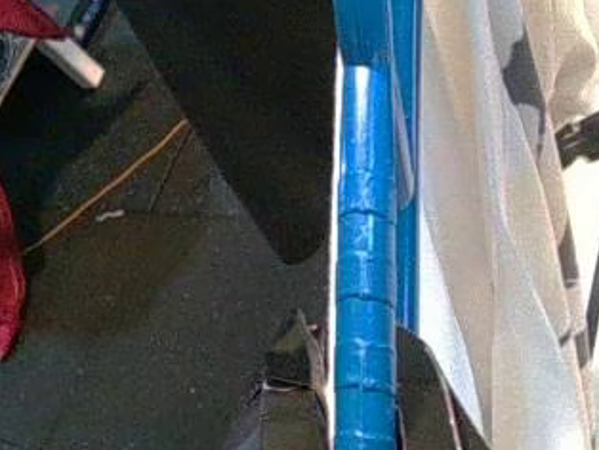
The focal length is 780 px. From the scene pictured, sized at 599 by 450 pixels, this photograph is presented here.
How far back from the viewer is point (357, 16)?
0.092 m

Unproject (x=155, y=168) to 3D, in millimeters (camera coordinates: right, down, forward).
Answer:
(-241, -95, 1275)

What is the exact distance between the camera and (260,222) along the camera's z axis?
1.828 feet

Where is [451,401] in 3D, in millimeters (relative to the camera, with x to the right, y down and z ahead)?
(16, 19, 84)

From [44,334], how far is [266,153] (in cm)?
83.7

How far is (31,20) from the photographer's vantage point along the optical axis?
46.43 inches

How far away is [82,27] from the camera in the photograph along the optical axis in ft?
5.015

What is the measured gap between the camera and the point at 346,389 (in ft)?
0.259

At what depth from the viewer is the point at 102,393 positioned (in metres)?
1.099

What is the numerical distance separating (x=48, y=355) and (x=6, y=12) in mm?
532

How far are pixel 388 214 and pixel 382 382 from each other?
2.0cm

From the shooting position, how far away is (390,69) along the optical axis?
9.4cm

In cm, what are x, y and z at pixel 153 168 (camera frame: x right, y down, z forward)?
(-24.5, -9.5, 127.8)

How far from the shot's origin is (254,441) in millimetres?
77

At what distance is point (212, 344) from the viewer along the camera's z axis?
1.055 metres
